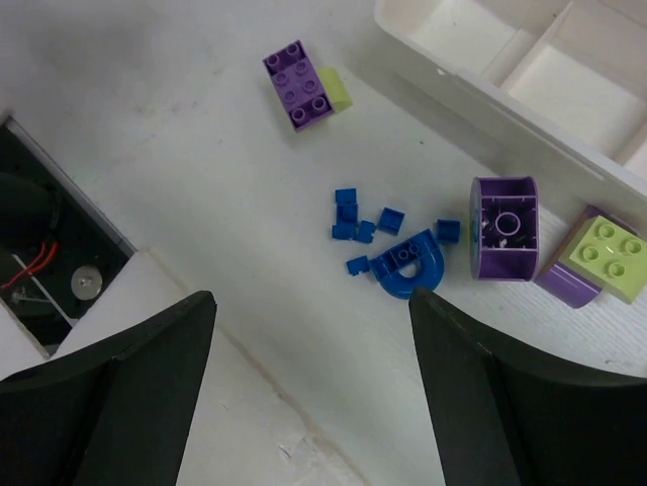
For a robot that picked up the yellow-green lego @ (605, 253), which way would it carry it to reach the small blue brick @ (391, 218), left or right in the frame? left
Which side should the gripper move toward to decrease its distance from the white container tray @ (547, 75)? right
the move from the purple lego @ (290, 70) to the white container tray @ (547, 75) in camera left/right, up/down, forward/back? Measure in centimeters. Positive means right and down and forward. [18.3, 0.4, -0.4]
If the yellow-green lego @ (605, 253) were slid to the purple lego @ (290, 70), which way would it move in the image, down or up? up
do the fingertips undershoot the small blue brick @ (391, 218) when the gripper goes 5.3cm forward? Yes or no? yes
